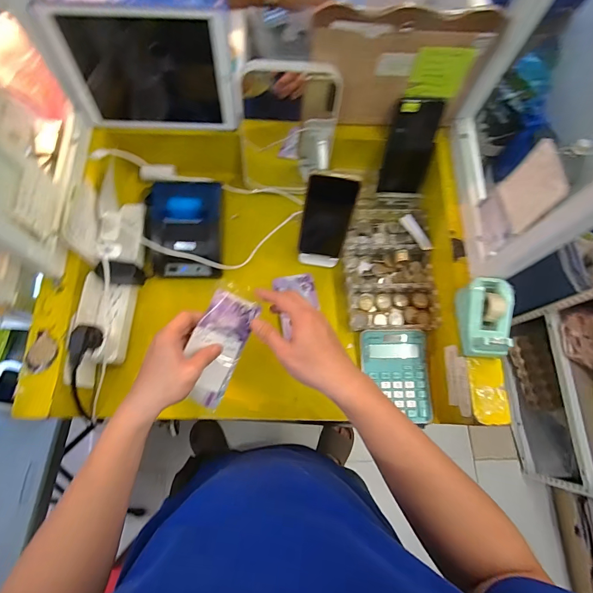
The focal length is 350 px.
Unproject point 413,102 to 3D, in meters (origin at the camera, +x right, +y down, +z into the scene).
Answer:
(0.177, -0.294, 0.559)

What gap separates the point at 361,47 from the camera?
0.484m

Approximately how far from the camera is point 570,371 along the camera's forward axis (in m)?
1.186

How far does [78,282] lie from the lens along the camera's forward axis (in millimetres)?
493

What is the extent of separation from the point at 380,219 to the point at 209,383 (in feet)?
1.335

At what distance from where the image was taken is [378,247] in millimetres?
616

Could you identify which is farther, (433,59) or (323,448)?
(323,448)

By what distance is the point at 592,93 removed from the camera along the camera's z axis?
1.568 meters

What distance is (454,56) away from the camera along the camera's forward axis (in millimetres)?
510

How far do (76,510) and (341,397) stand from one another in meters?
0.286

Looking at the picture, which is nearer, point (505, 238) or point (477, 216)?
point (505, 238)

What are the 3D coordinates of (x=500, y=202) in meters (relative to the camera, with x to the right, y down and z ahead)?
(0.268, -0.123, 0.483)

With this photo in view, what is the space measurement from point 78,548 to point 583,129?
2.180 m

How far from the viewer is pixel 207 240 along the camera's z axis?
1.899 feet

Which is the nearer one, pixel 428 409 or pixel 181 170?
pixel 428 409

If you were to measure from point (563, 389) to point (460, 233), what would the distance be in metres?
0.983

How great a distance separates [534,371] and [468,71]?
1.327 metres

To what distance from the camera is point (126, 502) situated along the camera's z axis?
0.373 meters

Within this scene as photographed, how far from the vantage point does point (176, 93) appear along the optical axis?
0.739 metres

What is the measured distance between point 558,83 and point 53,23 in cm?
205.7

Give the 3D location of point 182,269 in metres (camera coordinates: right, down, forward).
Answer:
(-0.191, -0.045, 0.584)

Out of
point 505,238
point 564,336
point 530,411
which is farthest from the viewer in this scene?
point 530,411

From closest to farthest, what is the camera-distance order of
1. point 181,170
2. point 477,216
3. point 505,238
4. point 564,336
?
point 505,238, point 477,216, point 181,170, point 564,336
